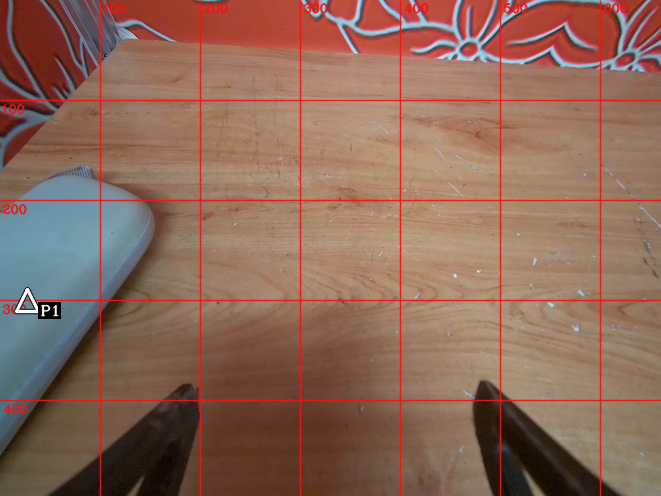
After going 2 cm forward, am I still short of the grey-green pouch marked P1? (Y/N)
Y

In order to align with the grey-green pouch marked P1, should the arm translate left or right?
left

